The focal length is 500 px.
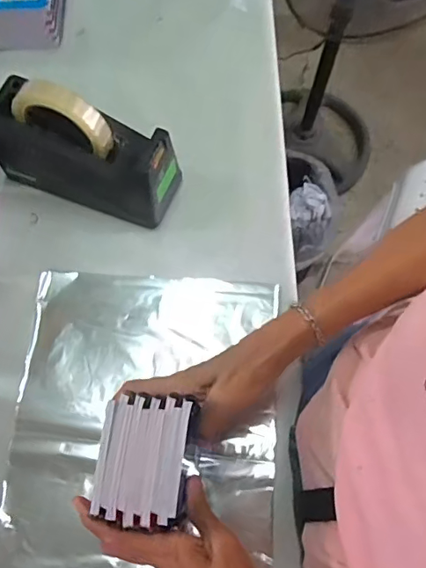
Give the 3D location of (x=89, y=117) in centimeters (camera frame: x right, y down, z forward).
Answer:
(-12.1, -16.0, 48.9)

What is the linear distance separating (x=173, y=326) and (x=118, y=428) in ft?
0.573

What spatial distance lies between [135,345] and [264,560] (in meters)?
0.232

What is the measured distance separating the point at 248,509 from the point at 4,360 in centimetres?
28.1

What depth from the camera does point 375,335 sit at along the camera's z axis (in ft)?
1.368

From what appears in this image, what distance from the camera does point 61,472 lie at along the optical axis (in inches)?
18.04

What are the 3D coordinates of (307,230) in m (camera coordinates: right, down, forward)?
(0.190, -0.106, 1.083)

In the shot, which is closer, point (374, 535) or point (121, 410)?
point (374, 535)

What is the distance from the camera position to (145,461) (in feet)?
1.150

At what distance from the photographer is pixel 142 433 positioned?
1.170ft

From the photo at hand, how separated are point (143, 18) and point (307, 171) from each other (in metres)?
0.553

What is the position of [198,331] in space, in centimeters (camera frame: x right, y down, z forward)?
(-1.6, 5.0, 51.9)

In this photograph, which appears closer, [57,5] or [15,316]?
[15,316]

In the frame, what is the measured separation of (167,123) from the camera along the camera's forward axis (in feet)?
2.197

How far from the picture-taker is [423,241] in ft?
1.298

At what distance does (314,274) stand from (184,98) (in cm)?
80.4

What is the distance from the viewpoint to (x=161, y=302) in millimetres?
525

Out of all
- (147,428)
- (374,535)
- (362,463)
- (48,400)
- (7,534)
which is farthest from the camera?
(48,400)

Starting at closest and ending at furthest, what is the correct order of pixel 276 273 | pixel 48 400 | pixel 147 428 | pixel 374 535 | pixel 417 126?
pixel 374 535 → pixel 147 428 → pixel 48 400 → pixel 276 273 → pixel 417 126

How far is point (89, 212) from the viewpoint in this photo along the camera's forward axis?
56.4 cm

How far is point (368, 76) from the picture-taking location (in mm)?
1536

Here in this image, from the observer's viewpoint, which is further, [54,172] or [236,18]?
[236,18]

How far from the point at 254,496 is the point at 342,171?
1.152 metres
